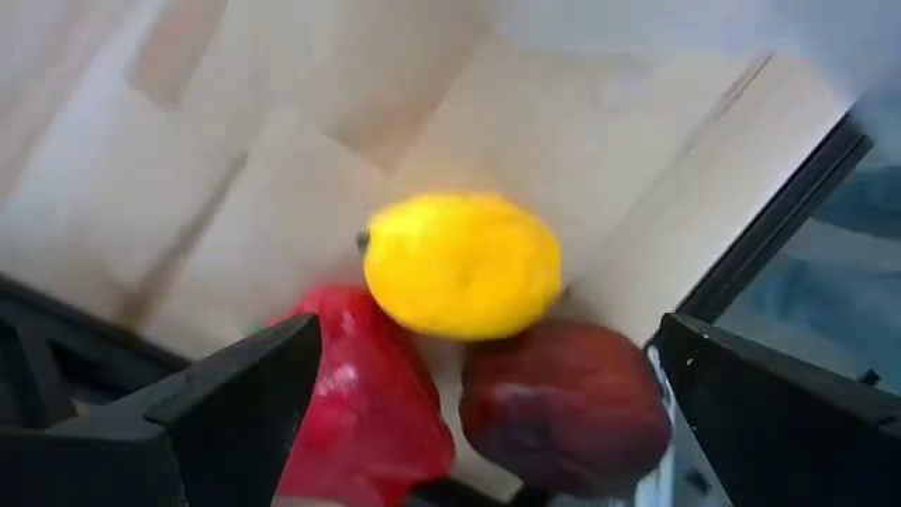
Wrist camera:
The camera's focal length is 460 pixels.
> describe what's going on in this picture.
a gripper with two dark fingers is reaching toward a few pieces of produce on a pale, papery-looking surface. there's a yellow lemon-like fruit, a shiny red item that looks like a pepper, and a round dark red fruit. the picture is rather blurry, with something bluish off to the right.
> What side-to-side motion aligns the claw with the lemon seen at (x=462, y=265) in meters?
0.007 to the left
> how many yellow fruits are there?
there's one yellow fruit.
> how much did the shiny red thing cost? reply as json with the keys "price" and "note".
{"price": null, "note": "can't tell the price from a photo"}
> gripper pushed 0.06 m where it points... still short of the lemon seen at (x=462, y=265)? Return a boolean.
False
